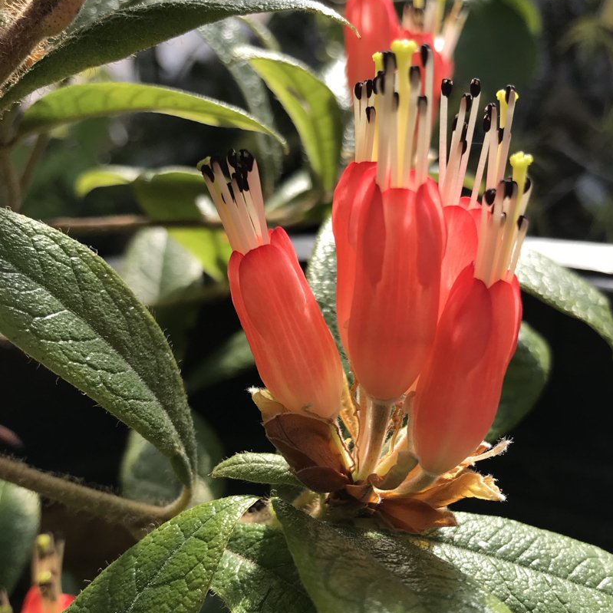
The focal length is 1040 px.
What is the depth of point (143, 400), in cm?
11.6
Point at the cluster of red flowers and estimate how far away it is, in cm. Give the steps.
Pixel: (391, 298)
Edge pixels: (367, 511), (414, 43)
Apparent span = √((414 - 367)² + (511 - 43)²) = 470 px
Actual span ≈ 4.6 cm
Distance = focal length · actual span / apparent span = 1040 · 4.6 / 470 = 10.2 cm
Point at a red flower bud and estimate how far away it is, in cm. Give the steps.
Pixel: (274, 297)
Edge pixels: (219, 159), (319, 416)
Apparent span = √((319 - 219)² + (416 - 159)²) = 276 px
Actual span ≈ 2.8 cm
Distance = focal length · actual span / apparent span = 1040 · 2.8 / 276 = 10.6 cm
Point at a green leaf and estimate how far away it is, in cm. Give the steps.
Pixel: (130, 104)
Edge pixels: (31, 104), (283, 140)
Apparent span = √((283 - 31)² + (140 - 104)²) = 255 px
Actual span ≈ 3.3 cm
Distance = focal length · actual span / apparent span = 1040 · 3.3 / 255 = 13.5 cm
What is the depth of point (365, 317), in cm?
9.8
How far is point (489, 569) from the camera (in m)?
0.110
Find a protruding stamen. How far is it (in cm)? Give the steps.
Pixel: (444, 126)
Edge pixels: (441, 186), (446, 80)
Apparent span = √((446 - 441)² + (186 - 80)²) = 106 px
Actual span ≈ 1.1 cm
Distance = focal length · actual span / apparent span = 1040 · 1.1 / 106 = 10.8 cm
